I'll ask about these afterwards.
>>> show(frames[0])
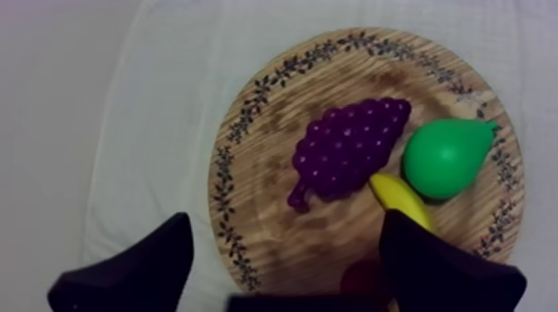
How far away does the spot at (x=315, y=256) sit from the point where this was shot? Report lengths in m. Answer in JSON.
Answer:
{"value_m": 0.313}
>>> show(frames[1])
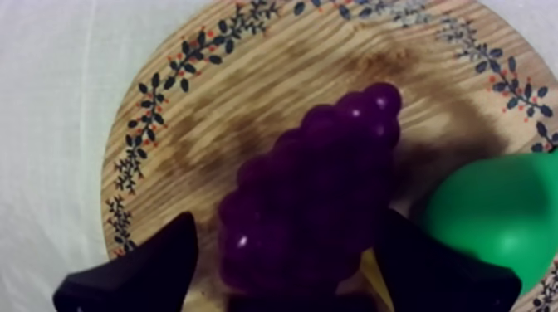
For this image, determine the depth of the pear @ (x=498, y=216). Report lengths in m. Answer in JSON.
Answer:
{"value_m": 0.102}
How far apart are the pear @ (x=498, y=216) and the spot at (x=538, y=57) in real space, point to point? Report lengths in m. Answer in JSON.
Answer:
{"value_m": 0.097}
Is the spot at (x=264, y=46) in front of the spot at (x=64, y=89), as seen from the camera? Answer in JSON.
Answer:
{"value": true}
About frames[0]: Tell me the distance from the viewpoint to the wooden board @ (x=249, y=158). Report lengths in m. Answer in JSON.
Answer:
{"value_m": 0.348}
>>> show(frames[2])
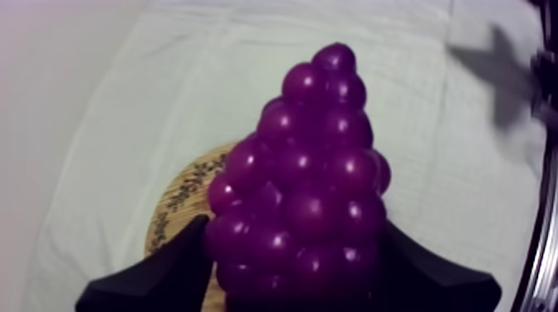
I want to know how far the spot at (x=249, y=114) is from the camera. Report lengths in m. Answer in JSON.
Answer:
{"value_m": 0.438}
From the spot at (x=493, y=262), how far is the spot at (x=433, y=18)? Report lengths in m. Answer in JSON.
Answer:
{"value_m": 0.359}
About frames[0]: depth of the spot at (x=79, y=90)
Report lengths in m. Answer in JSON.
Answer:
{"value_m": 0.423}
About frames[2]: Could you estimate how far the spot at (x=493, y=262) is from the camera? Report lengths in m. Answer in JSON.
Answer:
{"value_m": 0.309}
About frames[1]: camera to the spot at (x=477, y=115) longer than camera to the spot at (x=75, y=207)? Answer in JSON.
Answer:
{"value": false}
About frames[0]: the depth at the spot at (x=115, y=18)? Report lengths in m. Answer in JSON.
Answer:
{"value_m": 0.445}
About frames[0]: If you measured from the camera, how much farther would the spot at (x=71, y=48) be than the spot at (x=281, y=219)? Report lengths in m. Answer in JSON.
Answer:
{"value_m": 0.062}
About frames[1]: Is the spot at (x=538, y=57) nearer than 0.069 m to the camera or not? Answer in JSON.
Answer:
{"value": false}
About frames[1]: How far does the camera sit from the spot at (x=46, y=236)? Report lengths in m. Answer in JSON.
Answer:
{"value_m": 0.248}
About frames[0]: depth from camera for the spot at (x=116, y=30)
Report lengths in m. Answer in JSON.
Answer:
{"value_m": 0.456}
